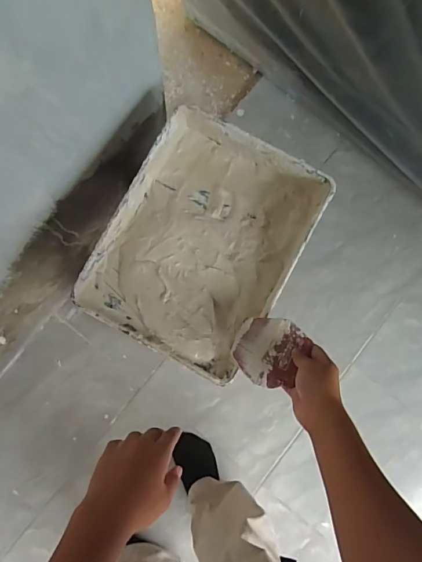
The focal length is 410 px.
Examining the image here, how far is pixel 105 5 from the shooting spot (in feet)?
1.516

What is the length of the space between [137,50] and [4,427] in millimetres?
949

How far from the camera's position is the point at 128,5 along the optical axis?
0.495 meters

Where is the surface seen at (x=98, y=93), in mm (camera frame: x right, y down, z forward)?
(-155, -259, 571)

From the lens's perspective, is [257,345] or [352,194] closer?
[257,345]

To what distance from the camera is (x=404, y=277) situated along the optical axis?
44.04 inches

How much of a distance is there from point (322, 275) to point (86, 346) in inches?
25.88

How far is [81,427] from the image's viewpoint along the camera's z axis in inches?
42.55

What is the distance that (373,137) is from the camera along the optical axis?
3.347 ft

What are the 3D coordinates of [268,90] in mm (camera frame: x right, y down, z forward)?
(160, -529, 1151)

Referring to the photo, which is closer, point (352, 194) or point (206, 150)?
point (206, 150)

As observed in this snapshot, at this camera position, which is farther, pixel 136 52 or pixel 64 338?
pixel 64 338

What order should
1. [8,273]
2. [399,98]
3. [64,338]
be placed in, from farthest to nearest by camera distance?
[64,338] > [399,98] > [8,273]

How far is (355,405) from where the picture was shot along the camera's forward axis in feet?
3.579

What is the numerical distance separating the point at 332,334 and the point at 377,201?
0.387 m

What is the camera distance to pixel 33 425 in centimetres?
107.2

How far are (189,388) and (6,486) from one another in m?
0.521

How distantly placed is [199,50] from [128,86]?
2.355 ft

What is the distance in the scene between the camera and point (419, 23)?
0.620m

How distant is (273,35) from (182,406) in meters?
0.911

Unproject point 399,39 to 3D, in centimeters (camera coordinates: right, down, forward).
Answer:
(30.5, -39.1, 66.9)

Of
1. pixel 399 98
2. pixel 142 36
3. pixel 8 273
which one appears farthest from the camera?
pixel 399 98

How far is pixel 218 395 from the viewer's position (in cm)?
108.1
